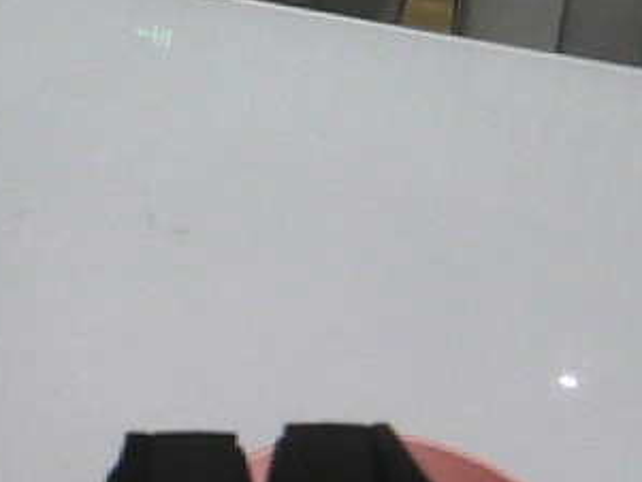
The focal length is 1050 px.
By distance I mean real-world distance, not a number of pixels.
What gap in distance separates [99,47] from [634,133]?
0.40 meters

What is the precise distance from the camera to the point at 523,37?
1.27 metres

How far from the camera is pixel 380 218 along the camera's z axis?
623 millimetres

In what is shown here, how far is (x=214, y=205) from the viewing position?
2.019 ft

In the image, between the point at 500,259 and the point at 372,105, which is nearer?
the point at 500,259

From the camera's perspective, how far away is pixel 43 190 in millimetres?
611

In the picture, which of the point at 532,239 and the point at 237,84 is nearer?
the point at 532,239

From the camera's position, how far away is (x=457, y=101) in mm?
779

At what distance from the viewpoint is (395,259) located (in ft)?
1.93

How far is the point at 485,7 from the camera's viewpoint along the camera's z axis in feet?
4.06

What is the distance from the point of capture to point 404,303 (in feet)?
1.80

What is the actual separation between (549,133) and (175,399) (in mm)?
386

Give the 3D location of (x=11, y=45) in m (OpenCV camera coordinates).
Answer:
(-0.240, -0.151, 0.797)

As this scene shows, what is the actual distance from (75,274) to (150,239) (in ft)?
0.17

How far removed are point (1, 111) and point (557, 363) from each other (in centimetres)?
40.2

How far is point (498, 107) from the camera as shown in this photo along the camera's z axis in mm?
778

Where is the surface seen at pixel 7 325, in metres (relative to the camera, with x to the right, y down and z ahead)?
(-0.151, 0.041, 0.497)

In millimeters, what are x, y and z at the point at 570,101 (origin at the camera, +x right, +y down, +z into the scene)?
(184, -104, 798)

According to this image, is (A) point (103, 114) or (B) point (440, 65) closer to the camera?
(A) point (103, 114)

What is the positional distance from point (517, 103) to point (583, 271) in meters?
0.22

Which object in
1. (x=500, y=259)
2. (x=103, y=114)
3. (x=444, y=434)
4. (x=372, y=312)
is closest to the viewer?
(x=444, y=434)

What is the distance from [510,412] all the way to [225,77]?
15.30 inches

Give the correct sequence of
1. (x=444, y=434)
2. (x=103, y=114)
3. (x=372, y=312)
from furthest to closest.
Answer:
(x=103, y=114), (x=372, y=312), (x=444, y=434)
